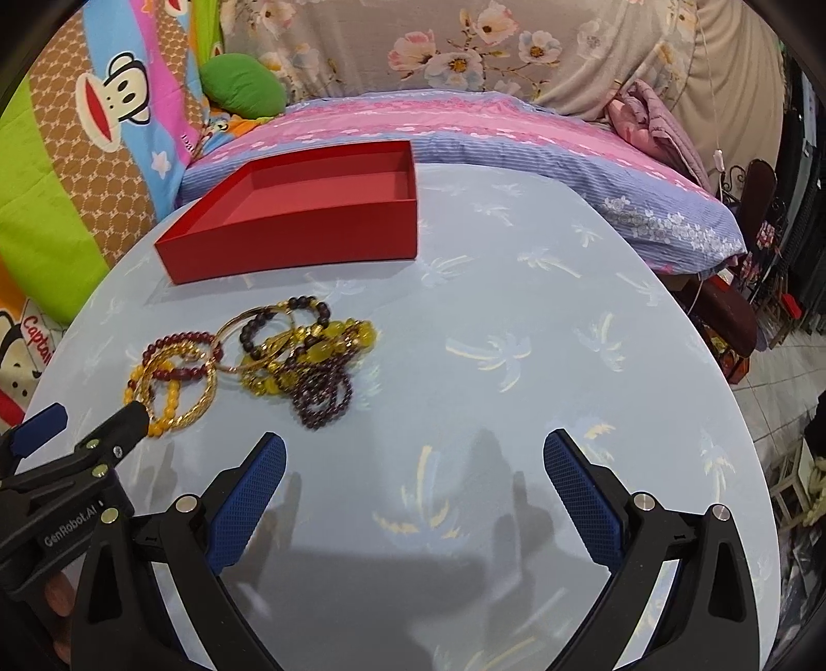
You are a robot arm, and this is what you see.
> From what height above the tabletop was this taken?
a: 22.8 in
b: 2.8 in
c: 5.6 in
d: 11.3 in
c
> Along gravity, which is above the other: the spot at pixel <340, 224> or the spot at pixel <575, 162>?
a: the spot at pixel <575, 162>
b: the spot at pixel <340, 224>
b
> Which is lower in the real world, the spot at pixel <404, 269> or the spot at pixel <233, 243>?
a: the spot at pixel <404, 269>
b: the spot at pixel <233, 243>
a
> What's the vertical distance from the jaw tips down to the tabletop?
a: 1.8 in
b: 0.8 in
b
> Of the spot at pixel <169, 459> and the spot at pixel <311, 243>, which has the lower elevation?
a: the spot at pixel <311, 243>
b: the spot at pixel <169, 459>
b
